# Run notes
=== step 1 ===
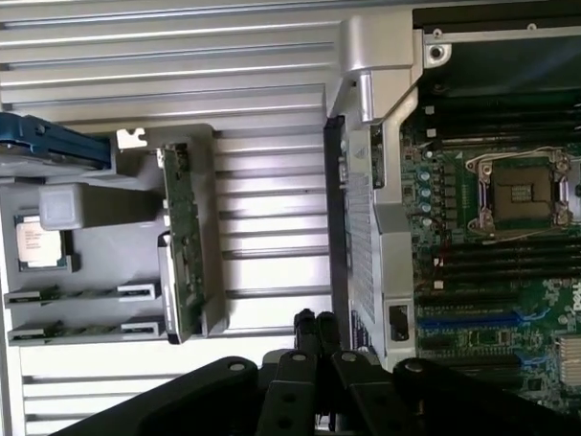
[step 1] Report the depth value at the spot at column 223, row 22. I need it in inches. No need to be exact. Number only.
14

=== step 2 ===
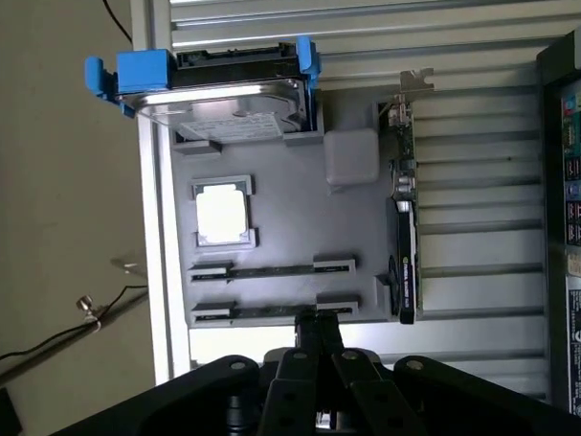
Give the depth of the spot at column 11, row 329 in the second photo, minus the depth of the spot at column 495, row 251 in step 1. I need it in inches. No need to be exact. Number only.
36

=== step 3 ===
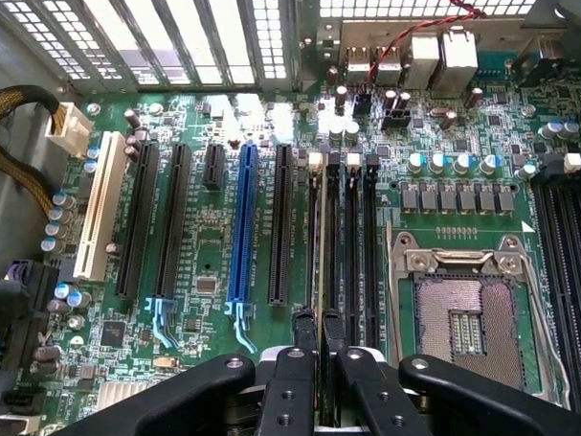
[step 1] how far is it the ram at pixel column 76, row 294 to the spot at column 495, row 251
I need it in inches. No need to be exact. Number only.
16

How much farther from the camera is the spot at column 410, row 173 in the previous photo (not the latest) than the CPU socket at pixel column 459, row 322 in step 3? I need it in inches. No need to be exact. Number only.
3

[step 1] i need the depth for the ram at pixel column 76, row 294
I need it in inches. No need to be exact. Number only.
14

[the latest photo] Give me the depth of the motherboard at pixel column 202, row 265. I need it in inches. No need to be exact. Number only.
8

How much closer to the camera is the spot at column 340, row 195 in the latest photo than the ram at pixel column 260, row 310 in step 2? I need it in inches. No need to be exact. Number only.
5

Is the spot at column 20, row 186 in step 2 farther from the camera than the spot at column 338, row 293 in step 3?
Yes.

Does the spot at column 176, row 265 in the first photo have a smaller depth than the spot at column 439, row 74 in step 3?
No.

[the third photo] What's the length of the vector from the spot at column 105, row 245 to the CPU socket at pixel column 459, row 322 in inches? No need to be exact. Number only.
8

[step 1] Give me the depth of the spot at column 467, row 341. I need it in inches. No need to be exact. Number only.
14

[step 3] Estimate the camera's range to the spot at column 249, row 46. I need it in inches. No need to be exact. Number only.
8

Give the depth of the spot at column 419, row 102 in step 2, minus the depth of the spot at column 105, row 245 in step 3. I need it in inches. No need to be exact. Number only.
5

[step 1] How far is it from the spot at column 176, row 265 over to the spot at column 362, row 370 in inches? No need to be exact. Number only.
9

